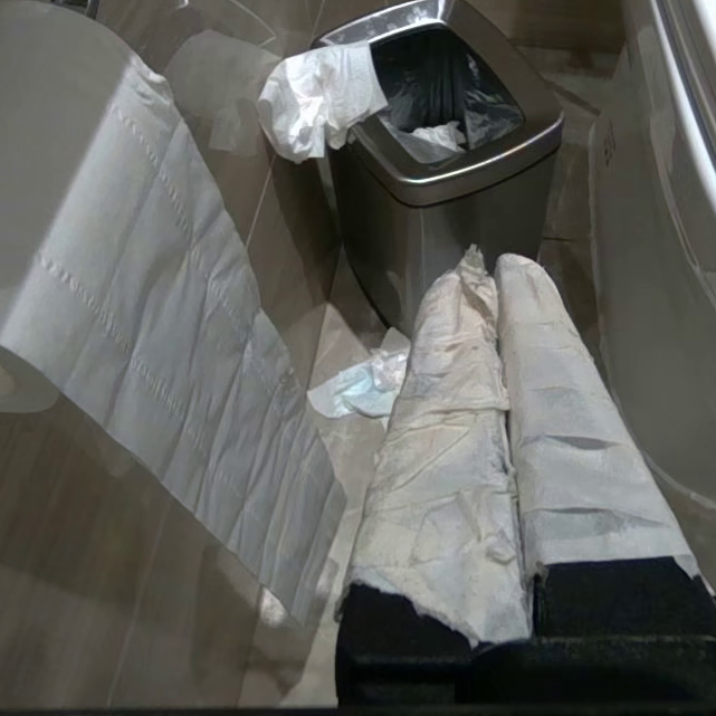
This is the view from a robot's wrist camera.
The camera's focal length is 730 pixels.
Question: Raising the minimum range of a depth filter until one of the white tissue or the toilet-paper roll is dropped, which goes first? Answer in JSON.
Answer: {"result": "the toilet-paper roll"}

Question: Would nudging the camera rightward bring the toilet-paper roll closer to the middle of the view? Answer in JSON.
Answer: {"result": "no"}

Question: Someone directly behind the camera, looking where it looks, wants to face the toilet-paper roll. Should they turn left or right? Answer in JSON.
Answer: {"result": "left"}

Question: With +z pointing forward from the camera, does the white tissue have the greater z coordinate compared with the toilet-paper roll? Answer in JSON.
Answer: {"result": "yes"}

